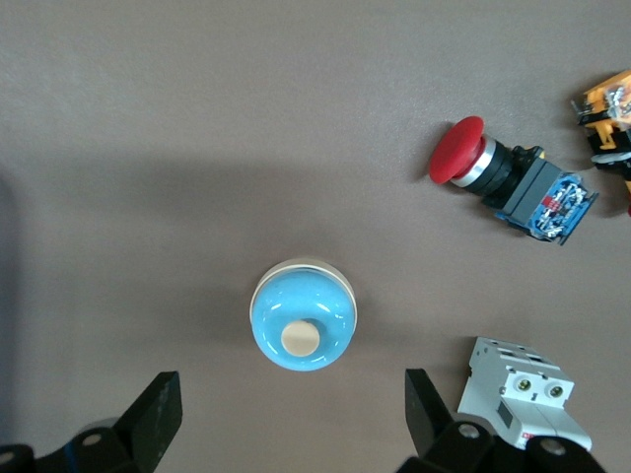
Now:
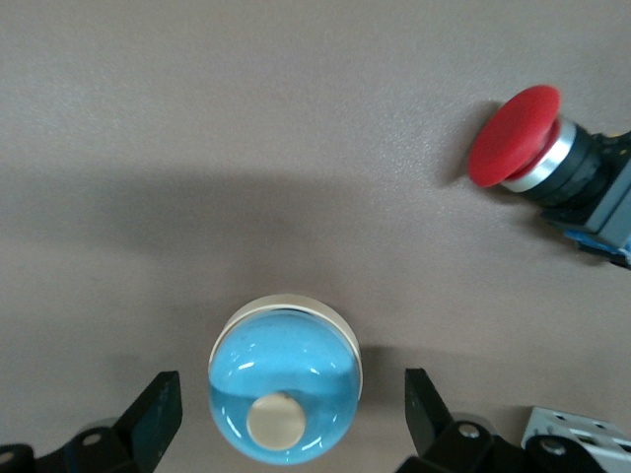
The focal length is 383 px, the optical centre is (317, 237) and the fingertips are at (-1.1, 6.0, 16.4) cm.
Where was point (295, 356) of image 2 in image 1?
[312, 298]
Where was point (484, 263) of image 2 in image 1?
[442, 236]
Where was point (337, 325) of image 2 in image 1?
[340, 279]
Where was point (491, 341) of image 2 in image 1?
[447, 291]
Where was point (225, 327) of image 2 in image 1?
[260, 282]
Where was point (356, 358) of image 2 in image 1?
[352, 301]
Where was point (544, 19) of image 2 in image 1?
[483, 63]
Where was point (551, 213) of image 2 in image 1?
[486, 200]
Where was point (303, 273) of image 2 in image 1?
[315, 243]
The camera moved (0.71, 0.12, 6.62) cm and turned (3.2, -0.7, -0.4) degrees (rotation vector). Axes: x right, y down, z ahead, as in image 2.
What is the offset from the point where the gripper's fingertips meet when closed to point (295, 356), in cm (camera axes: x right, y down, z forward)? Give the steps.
In image 1: (312, 298)
Lens distortion: small
With the camera's turn undone = (312, 298) rotated by (-3.2, 0.7, 0.4) degrees = (316, 320)
Parallax in y = 320 − 356 = -36 px
Pixels from centre = 320 − 237 = 83 px
Depth = (focal length × move down − pixels from centre × move ahead) ÷ parallax = (383 × 0.12 − 83 × 6.62) ÷ (-36) = (45.96 − 549.46) ÷ (-36) = -503.5 ÷ (-36) = 14.0 cm
Right of the camera = (x − centre x) × depth ÷ focal length = (295 − 317) × 14.0 ÷ 383 = -0.8 cm
Down from the camera = (y − centre y) × depth ÷ focal length = (356 − 237) × 14.0 ÷ 383 = 4.3 cm
Offset = (right, down, depth) − fingertips = (-0.8, 4.3, 14.0) − (-1.1, 6.0, 16.4) = (0.3, -1.7, -2.4) cm
Between the fingers? no
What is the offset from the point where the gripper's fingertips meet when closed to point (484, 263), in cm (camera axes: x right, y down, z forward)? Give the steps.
In image 1: (442, 236)
Lens distortion: small
With the camera's turn undone = (442, 236) rotated by (-3.2, 0.7, 0.4) degrees = (447, 258)
Parallax in x = 447 − 484 = -37 px
Pixels from centre = 447 − 317 = 130 px
Depth = (focal length × move right − pixels from centre × move ahead) ÷ parallax = (383 × 0.71 − 130 × 6.62) ÷ (-37) = (271.93 − 860.6) ÷ (-37) = -588.67 ÷ (-37) = 15.9 cm
Right of the camera = (x − centre x) × depth ÷ focal length = (484 − 317) × 15.9 ÷ 383 = 6.9 cm
Down from the camera = (y − centre y) × depth ÷ focal length = (263 − 237) × 15.9 ÷ 383 = 1.1 cm
Offset = (right, down, depth) − fingertips = (6.9, 1.1, 15.9) − (-1.1, 6.0, 16.4) = (8.0, -4.9, -0.5) cm
Between the fingers? no
